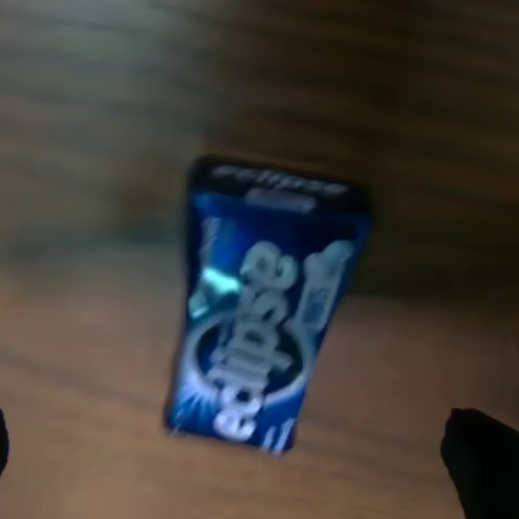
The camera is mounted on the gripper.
Your fingertips get to the blue mint pack located at (278,218) if you move the hand one centimetre right, four centimetres up and two centimetres forward.
